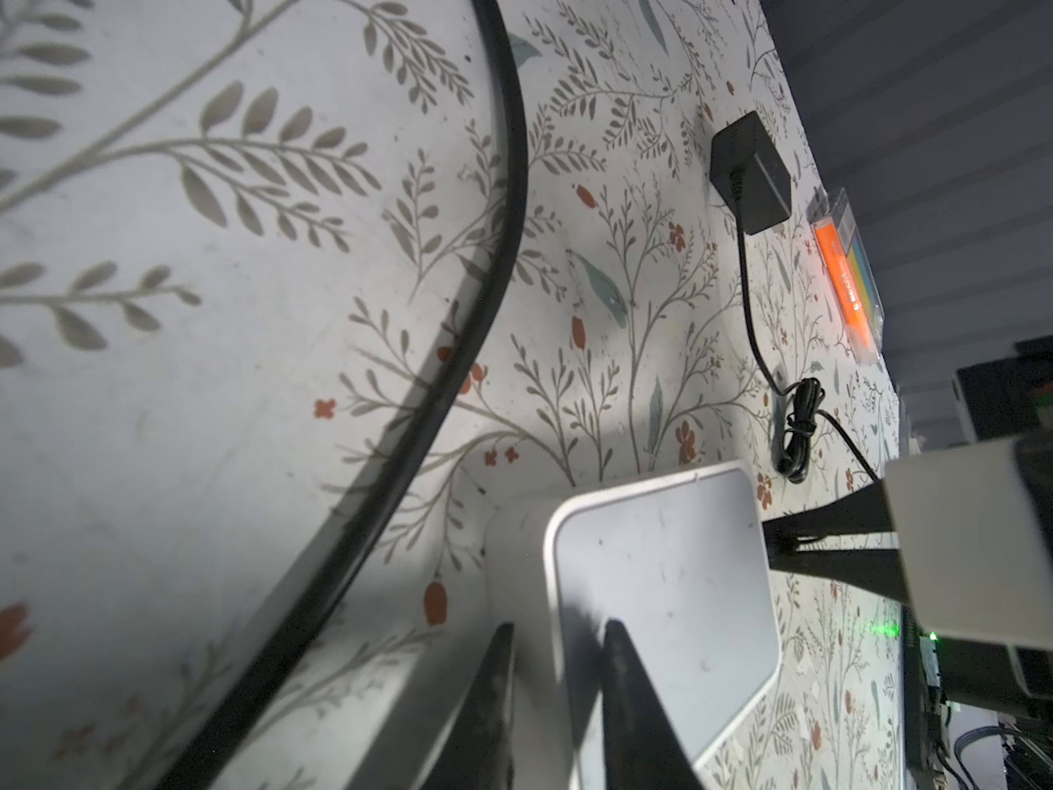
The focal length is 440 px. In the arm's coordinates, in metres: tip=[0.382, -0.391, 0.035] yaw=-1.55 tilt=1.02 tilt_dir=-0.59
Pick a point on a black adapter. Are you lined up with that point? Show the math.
Black adapter: pixel (745, 149)
Going straight down, the gripper lands at: (555, 651)
Gap right in the image: about 0.130 m
Gap up in the image: about 0.206 m
Image right, in the arm's axes = (cos(yaw), sin(yaw)) = (cos(-1.55), sin(-1.55)) = (0.021, -1.000)
Image up, in the arm's axes = (-sin(yaw), cos(yaw)) = (1.000, 0.021)
Move = gap right * image right + gap up * image up = 0.130 * (0.021, -1.000) + 0.206 * (1.000, 0.021) = (0.209, -0.126) m
Target = tip + move = (0.382, -0.391) + (0.209, -0.126) = (0.591, -0.517) m
Distance to move = sqrt(0.209^2 + (-0.126)^2) = 0.244 m
Lined up (within 0.02 m)? 0.244 >= 0.02, so no
